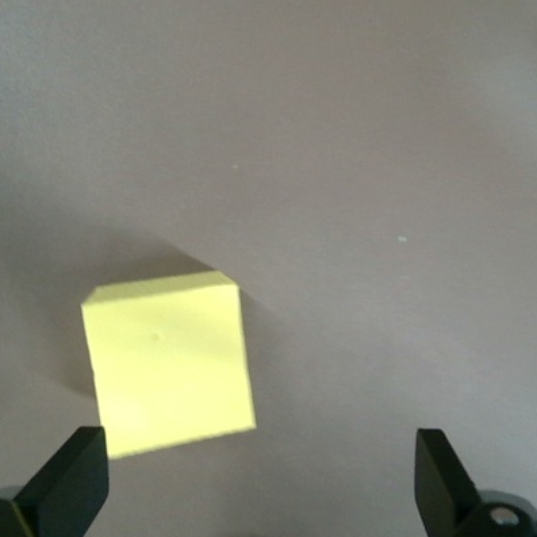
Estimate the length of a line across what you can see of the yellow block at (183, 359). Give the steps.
Actual size ≈ 5.8 cm
Edges: (95, 374), (243, 349)
Apparent size = √((243 - 95)² + (374 - 349)²) = 150 px
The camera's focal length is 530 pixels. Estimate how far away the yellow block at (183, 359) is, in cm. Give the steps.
Depth = focal length · actual size / apparent size = 530 · 5.8 / 150 = 20.5 cm
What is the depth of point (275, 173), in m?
0.28
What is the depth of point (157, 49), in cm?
25.6
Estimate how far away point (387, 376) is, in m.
0.30
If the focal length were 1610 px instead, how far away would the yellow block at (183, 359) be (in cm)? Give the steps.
Depth = focal length · actual size / apparent size = 1610 · 5.8 / 150 = 62.3 cm
